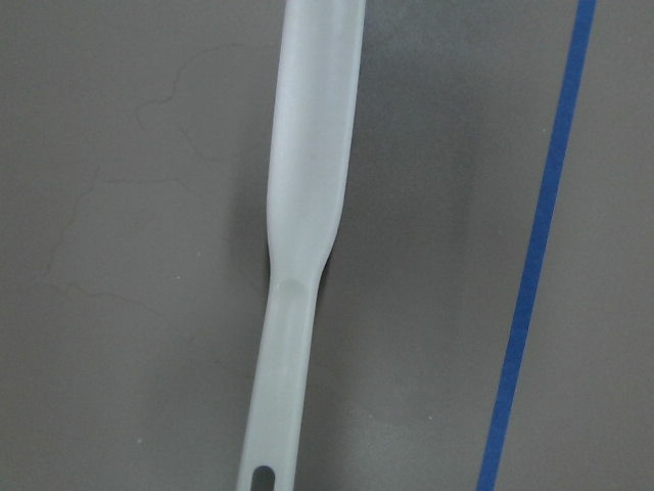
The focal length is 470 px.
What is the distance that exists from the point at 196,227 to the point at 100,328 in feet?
0.281

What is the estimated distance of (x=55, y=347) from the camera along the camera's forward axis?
0.288 m

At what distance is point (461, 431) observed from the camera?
28.2cm

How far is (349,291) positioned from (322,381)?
2.22 inches

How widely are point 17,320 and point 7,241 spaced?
0.159 ft

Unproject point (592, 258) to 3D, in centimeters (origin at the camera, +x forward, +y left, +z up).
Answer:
(27.6, -15.4, -0.8)

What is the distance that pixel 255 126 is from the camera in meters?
0.278

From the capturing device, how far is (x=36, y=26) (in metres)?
0.279

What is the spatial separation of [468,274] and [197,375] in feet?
0.568

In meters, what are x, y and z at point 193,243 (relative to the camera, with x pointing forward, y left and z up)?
(0.283, 0.081, 0.000)

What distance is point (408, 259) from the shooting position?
0.279 m

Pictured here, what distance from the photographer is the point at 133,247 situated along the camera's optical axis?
0.932 feet

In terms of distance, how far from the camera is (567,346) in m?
0.278

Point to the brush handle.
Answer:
(300,206)

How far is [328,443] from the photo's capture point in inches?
11.17
